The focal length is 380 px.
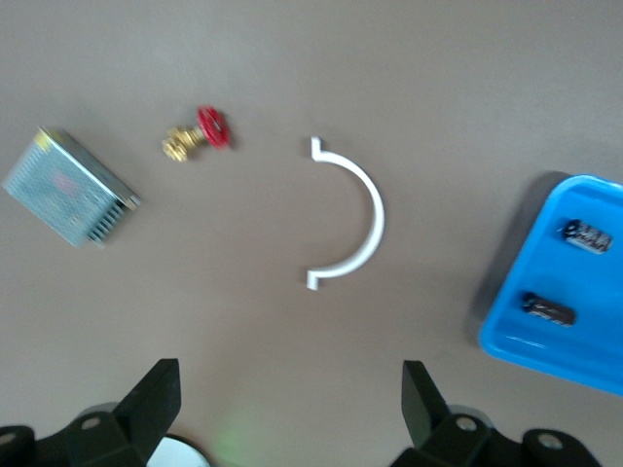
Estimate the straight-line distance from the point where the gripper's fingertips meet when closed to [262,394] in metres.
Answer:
0.475

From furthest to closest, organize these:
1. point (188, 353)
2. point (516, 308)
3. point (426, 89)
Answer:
point (188, 353) > point (516, 308) > point (426, 89)

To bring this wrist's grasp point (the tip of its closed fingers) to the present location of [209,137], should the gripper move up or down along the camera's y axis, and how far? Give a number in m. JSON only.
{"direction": "up", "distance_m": 0.179}

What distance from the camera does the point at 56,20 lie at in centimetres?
45.1

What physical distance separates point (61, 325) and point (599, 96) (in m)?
0.801

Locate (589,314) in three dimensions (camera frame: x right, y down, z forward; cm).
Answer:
(38.5, 10.8, 52.3)

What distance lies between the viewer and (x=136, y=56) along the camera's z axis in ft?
1.504

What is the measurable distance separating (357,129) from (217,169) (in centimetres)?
18.8

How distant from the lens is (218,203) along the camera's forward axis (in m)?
0.507

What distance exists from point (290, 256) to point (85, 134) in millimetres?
313

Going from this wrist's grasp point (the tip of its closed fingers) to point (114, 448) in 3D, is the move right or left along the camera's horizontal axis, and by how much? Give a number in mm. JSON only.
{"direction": "left", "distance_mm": 38}

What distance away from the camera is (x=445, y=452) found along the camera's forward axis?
0.089 meters

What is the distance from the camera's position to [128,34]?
451 mm

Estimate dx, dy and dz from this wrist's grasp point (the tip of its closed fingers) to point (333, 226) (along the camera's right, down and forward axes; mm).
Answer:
(36, -78, 344)

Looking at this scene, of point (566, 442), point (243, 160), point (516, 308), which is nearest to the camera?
point (566, 442)

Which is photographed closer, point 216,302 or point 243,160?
point 243,160

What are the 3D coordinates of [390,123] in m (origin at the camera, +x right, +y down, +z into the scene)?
(0.094, -0.142, 0.466)

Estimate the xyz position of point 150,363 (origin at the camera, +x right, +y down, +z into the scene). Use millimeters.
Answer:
(-258, 198, 590)

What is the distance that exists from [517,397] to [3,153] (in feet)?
2.671

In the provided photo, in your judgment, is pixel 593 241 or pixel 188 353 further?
pixel 188 353

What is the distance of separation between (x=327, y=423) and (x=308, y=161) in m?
0.417

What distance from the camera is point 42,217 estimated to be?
0.495 meters

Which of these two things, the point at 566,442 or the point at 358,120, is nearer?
the point at 566,442

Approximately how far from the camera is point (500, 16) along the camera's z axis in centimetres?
42.7

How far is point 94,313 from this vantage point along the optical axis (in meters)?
0.568

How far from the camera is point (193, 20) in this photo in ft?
1.456

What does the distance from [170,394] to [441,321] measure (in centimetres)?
46.8
